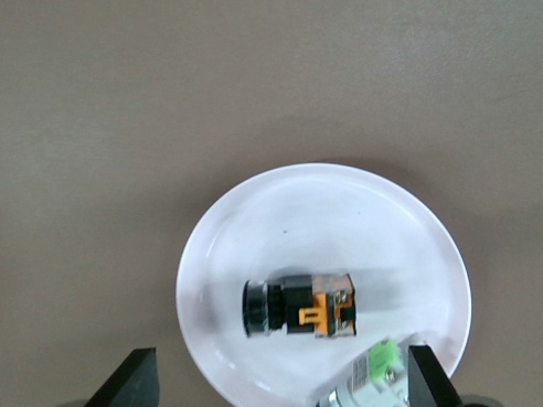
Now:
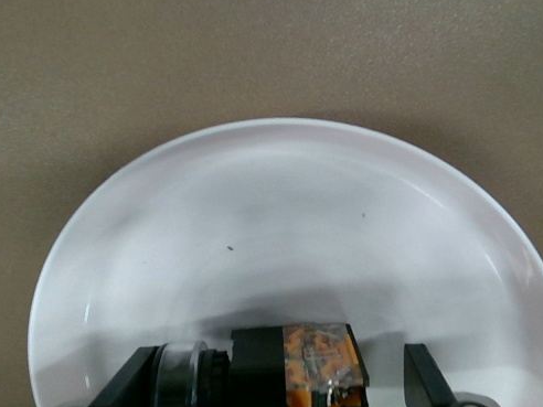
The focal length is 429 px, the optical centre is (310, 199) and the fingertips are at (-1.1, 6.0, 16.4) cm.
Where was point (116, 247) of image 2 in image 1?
[223, 230]
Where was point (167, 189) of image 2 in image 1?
[251, 200]
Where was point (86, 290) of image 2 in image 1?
[206, 253]
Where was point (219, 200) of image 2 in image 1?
[278, 206]
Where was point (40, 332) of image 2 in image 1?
[184, 271]
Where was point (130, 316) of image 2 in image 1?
[228, 268]
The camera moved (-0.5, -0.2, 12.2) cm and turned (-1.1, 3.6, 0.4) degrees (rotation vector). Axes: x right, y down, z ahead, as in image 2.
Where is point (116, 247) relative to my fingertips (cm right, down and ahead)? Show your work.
In image 1: (223, 230)
Lens distortion: small
Corrected for the turn = (223, 230) rotated by (1.1, -3.6, -0.4) degrees = (195, 223)
Parallax in x = 195 - 116 = 79 px
Pixels from centre = 195 - 310 = -115 px
Depth = (focal length · move right - pixels from centre · move ahead) / parallax = (429 · (-0.5) - (-115) · 12.2) / 79 = (-214.5 - (-1403)) / 79 = 1188.5 / 79 = 15.0 cm
Right of the camera = (x - centre x) · depth / focal length = (116 - 310) · 15.0 / 429 = -6.8 cm
Down from the camera = (y - centre y) · depth / focal length = (247 - 199) · 15.0 / 429 = 1.7 cm
From the fingertips = (right, down, depth) - fingertips = (-6.8, 1.7, 15.0) - (-1.1, 6.0, 16.4) = (-5.7, -4.3, -1.4) cm
Between the fingers? no
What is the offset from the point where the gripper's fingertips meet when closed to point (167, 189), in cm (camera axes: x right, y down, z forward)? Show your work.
In image 1: (251, 200)
Lens distortion: small
Corrected for the turn = (251, 200) rotated by (1.1, -3.6, -0.4) degrees = (223, 192)
Parallax in x = 223 - 167 = 56 px
Pixels from centre = 223 - 310 = -87 px
Depth = (focal length · move right - pixels from centre · move ahead) / parallax = (429 · (-0.5) - (-87) · 12.2) / 56 = (-214.5 - (-1061.4)) / 56 = 846.9 / 56 = 15.1 cm
Right of the camera = (x - centre x) · depth / focal length = (167 - 310) · 15.1 / 429 = -5.0 cm
Down from the camera = (y - centre y) · depth / focal length = (189 - 199) · 15.1 / 429 = -0.4 cm
From the fingertips = (right, down, depth) - fingertips = (-5.0, -0.4, 15.1) - (-1.1, 6.0, 16.4) = (-3.9, -6.4, -1.3) cm
Between the fingers? no
